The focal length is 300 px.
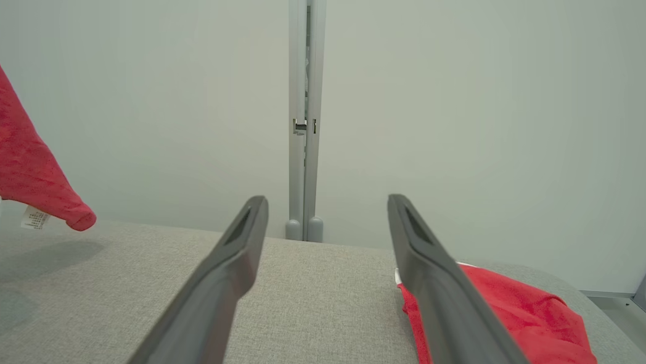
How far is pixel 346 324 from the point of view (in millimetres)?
310

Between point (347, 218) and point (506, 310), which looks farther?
point (347, 218)

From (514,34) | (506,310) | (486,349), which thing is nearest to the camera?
(486,349)

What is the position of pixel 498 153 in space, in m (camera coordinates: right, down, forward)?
(0.406, -0.066, 0.700)

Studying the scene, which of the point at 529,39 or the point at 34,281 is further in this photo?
the point at 529,39

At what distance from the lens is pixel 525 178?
0.72m

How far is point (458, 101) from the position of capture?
0.67m

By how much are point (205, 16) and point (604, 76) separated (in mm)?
858

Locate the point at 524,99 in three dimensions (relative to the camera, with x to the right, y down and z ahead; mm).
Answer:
(438, -179, 655)

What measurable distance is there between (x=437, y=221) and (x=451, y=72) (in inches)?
14.02

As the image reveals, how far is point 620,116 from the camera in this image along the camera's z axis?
653 millimetres

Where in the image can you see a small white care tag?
(36, 218)

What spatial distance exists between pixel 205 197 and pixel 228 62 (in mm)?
340

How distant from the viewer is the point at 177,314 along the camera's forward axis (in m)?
0.06

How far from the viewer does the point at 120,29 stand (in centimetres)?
64.6

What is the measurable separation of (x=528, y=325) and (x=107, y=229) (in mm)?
567

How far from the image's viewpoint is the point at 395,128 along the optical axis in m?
0.69

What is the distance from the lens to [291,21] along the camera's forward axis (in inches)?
24.42
